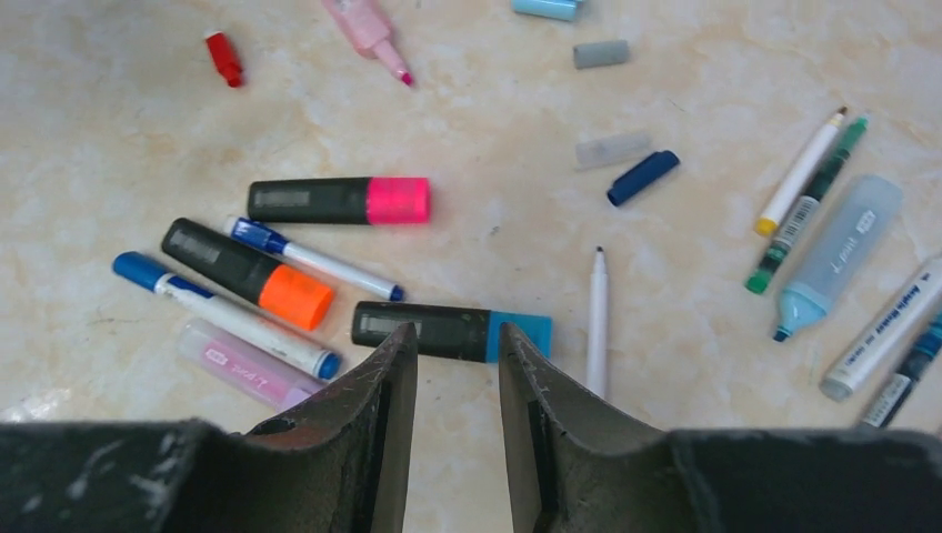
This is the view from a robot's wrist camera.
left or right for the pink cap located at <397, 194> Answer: Left!
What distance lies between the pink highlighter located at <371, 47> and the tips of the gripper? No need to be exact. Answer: 215 millimeters, roughly.
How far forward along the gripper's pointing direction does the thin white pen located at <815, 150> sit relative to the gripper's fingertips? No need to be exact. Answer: 137 millimeters.
